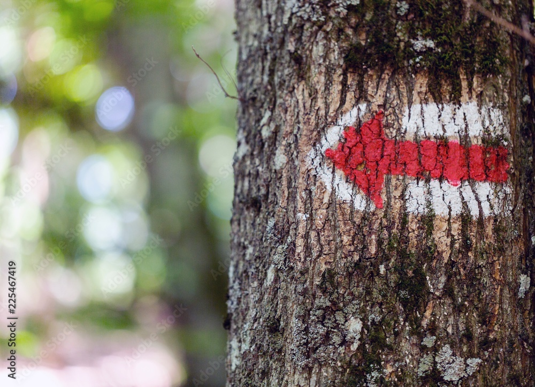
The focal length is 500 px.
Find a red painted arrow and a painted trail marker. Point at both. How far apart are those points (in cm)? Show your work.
Red painted arrow: at (412, 159), depth ≈ 42.3 cm
Painted trail marker: at (418, 189), depth ≈ 42.0 cm
Difference in the image plane ≈ 2.6 cm
Depth difference = 42.3 - 42.0 = 0.3 cm
Distance = sqrt(difference in the image plane^2 + depth difference^2) = sqrt(2.6^2 + 0.3^2) = 2.6 cm
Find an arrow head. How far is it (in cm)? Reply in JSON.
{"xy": [365, 157], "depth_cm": 42.7}
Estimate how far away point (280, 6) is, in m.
0.48
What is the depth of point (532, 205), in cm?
43.7
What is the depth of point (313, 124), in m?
0.44
